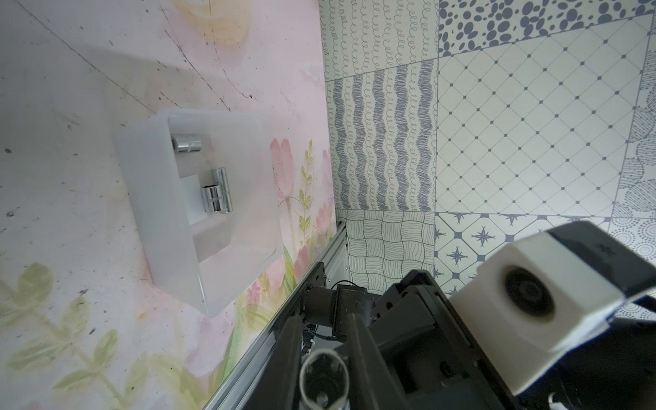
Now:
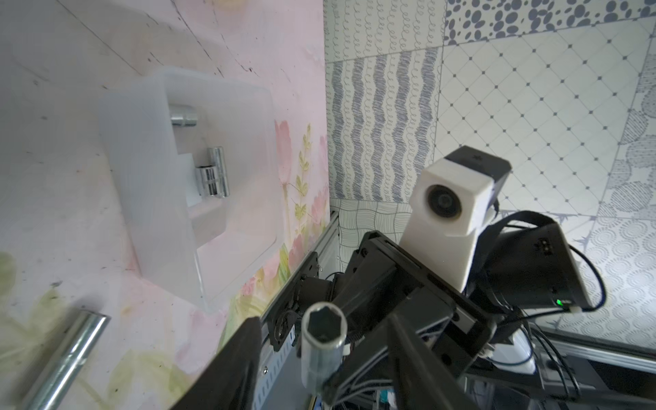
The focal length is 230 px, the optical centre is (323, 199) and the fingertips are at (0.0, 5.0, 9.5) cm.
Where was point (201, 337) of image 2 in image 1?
[208, 343]
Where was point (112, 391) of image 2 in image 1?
[129, 388]
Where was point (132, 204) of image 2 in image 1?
[145, 223]
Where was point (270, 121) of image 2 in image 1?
[268, 144]
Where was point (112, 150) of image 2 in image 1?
[129, 177]
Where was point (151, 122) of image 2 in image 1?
[158, 155]
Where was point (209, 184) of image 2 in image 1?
[213, 201]
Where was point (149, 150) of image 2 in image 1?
[157, 177]
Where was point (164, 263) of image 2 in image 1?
[172, 273]
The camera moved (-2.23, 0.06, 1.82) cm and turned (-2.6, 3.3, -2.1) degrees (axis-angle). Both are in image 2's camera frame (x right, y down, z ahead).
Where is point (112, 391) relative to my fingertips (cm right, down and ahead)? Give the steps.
In image 1: (129, 388)
Lens distortion: small
Corrected for the turn = (129, 388) rotated by (2.6, -3.3, 2.1) degrees = (106, 373)
Disparity in y = 373 − 391 = -18 px
Pixels from centre = 373 − 199 = 174 px
Depth = (focal length × move down − pixels from centre × move ahead) ÷ disparity = (230 × 0.06 − 174 × 1.82) ÷ (-18) = (13.8 − 316.68) ÷ (-18) = -302.88 ÷ (-18) = 16.8 cm
Right of the camera ≈ -15.4 cm
Down from the camera ≈ 13.1 cm
From the fingertips = (right, down, depth) − fingertips = (-15.4, 13.1, 16.8) − (0.0, 5.0, 9.5) = (-15.4, 8.1, 7.3) cm
Would closing now pinch that exact spot? no
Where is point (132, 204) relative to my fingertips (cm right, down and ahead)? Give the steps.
In image 1: (145, 223)
Lens distortion: small
Corrected for the turn = (145, 223) rotated by (2.6, -3.3, 2.1) degrees = (123, 206)
Disparity in x = 123 − 132 = -9 px, too small to triangulate
Estimated depth ≈ 15.7 cm
Right of the camera = (x − centre x) × depth ÷ focal length = (132 − 323) × 15.7 ÷ 230 = -13.0 cm
Down from the camera = (y − centre y) × depth ÷ focal length = (204 − 199) × 15.7 ÷ 230 = 0.3 cm
From the fingertips = (right, down, depth) − fingertips = (-13.0, 0.3, 15.7) − (0.0, 5.0, 9.5) = (-13.0, -4.7, 6.2) cm
Would closing now pinch that exact spot? no
